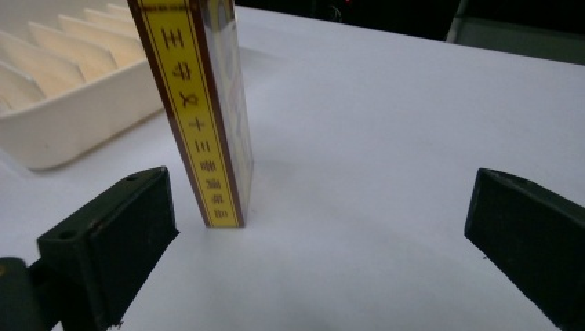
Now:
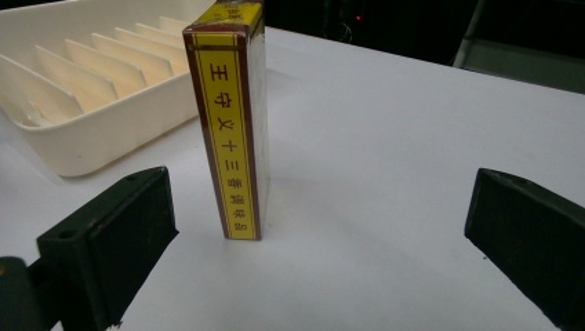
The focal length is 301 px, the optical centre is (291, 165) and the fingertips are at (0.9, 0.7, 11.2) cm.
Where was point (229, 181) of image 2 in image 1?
[202, 164]
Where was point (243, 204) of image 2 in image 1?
[220, 189]
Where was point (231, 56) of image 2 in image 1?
[184, 18]
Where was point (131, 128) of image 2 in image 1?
[103, 115]
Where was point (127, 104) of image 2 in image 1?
[96, 88]
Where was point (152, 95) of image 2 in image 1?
[124, 78]
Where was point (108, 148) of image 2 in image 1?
[79, 136]
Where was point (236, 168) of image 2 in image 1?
[207, 150]
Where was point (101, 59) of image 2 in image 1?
[67, 42]
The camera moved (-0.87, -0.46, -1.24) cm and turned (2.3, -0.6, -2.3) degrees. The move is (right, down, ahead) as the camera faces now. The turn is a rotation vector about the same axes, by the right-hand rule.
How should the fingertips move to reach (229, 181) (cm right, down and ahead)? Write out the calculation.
Same point in image 1: (202, 164)
Lens distortion: small
Without the rotation = (202, 164) rotated by (-2.3, 0.6, 2.3) degrees = (205, 173)
Parallax in x = 205 - 229 = -24 px
Pixels from centre = 205 - 291 = -86 px
Depth = (focal length · move right - pixels from centre · move ahead) / parallax = (301 · (-0.87) - (-86) · (-1.24)) / (-24) = (-261.87 - 106.64) / (-24) = -368.51 / (-24) = 15.4 cm
Right of the camera = (x - centre x) · depth / focal length = (229 - 291) · 15.4 / 301 = -3.2 cm
Down from the camera = (y - centre y) · depth / focal length = (181 - 165) · 15.4 / 301 = 0.8 cm
From the fingertips = (right, down, depth) - fingertips = (-3.2, 0.8, 15.4) - (0.9, 0.7, 11.2) = (-4.1, 0.1, 4.2) cm
Between the fingers? no
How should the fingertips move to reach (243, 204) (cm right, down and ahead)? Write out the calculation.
Same point in image 1: (220, 189)
Lens distortion: small
Without the rotation = (220, 189) rotated by (-2.3, 0.6, 2.3) degrees = (222, 198)
Parallax in x = 222 - 243 = -21 px
Pixels from centre = 222 - 291 = -69 px
Depth = (focal length · move right - pixels from centre · move ahead) / parallax = (301 · (-0.87) - (-69) · (-1.24)) / (-21) = (-261.87 - 85.56) / (-21) = -347.43 / (-21) = 16.5 cm
Right of the camera = (x - centre x) · depth / focal length = (243 - 291) · 16.5 / 301 = -2.6 cm
Down from the camera = (y - centre y) · depth / focal length = (204 - 165) · 16.5 / 301 = 2.1 cm
From the fingertips = (right, down, depth) - fingertips = (-2.6, 2.1, 16.5) - (0.9, 0.7, 11.2) = (-3.5, 1.4, 5.3) cm
Between the fingers? no
